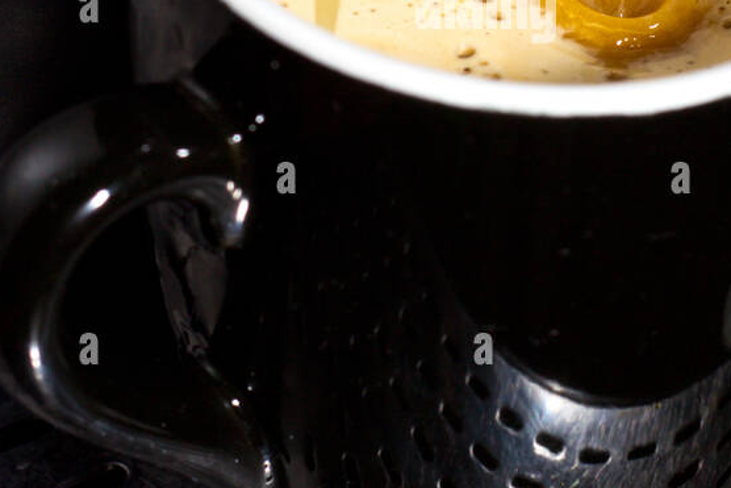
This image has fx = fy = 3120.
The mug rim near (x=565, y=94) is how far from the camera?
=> It's about 30.4 cm away.
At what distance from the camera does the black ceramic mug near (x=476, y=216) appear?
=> 31.2 cm, roughly.
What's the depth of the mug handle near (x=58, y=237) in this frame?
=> About 30.8 cm.
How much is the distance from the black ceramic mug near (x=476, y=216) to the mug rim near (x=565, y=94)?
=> I get 1.7 cm.
